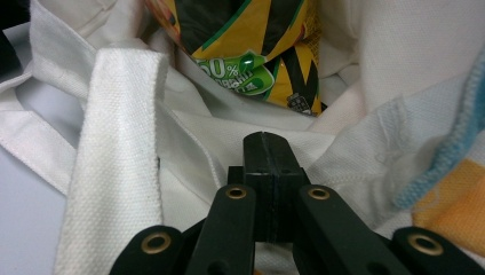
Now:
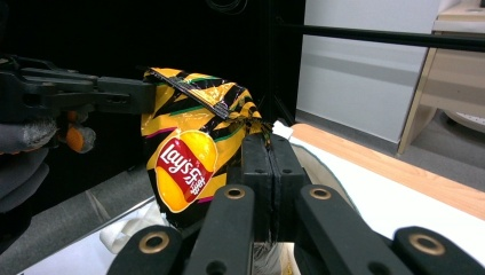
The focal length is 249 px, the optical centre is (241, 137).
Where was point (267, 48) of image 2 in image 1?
out of view
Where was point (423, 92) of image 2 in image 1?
out of view
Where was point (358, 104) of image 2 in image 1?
out of view
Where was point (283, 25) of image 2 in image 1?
out of view
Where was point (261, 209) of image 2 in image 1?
on the gripper
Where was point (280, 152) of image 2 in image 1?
on the gripper
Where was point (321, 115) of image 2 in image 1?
out of view
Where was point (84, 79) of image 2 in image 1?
out of view
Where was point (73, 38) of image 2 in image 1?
out of view
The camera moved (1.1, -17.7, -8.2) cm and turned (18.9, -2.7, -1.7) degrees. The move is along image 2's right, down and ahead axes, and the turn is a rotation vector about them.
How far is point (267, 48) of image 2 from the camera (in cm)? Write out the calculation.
In image 1: out of view, so can't triangulate
Depth ≈ 142.2 cm
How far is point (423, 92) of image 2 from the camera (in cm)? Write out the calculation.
In image 1: out of view, so can't triangulate
Depth ≈ 124.5 cm
